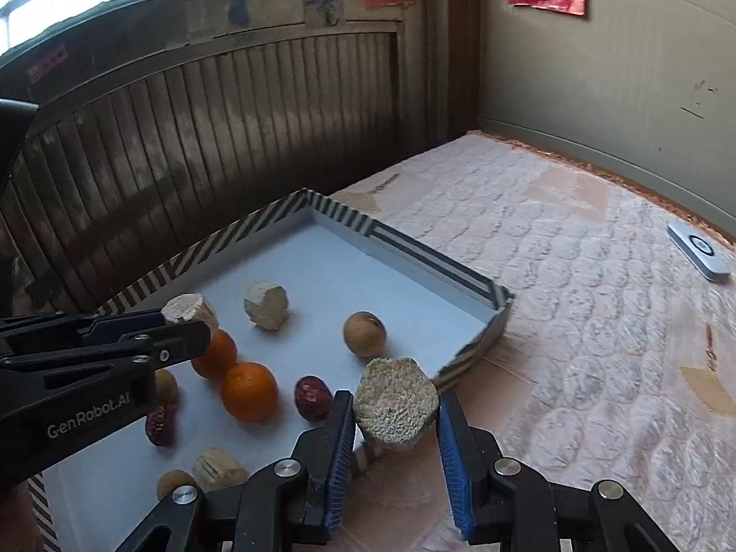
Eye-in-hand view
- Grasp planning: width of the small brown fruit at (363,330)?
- About 0.025 m
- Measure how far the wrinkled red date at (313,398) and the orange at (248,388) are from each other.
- About 0.036 m
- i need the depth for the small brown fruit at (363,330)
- About 0.198 m
